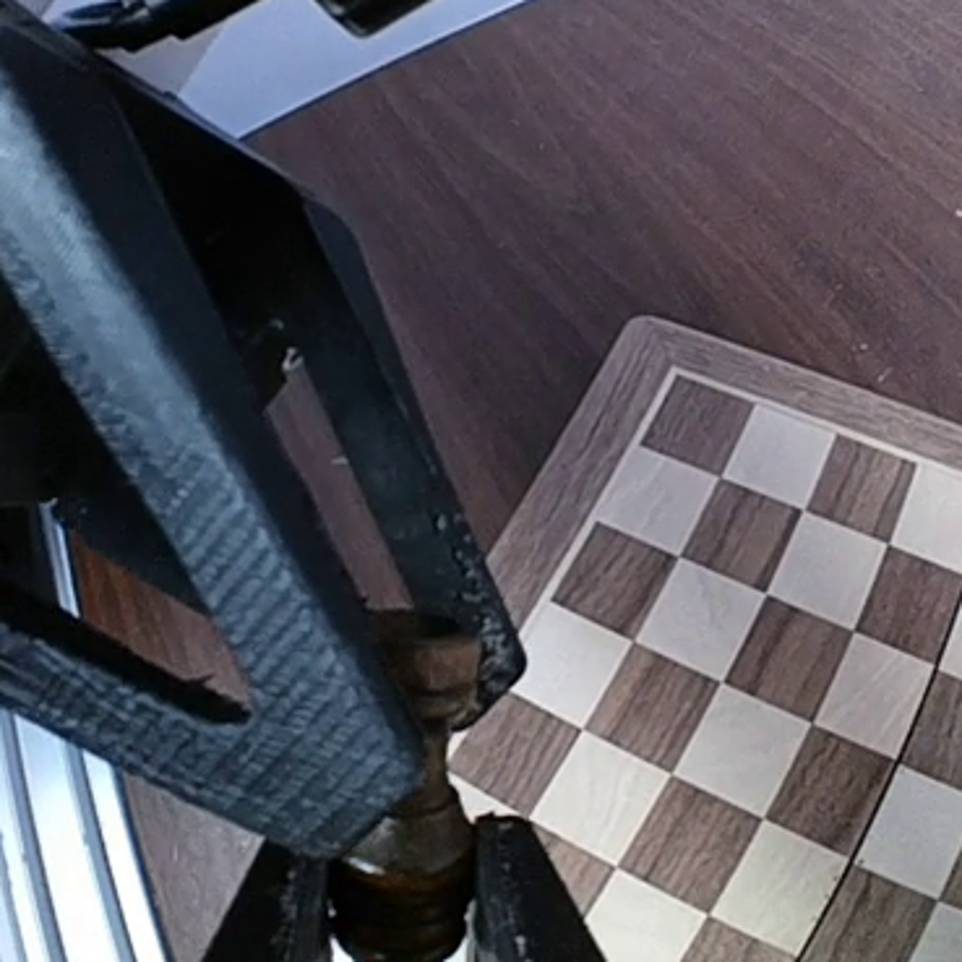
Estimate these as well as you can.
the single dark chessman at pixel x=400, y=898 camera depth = 79 mm
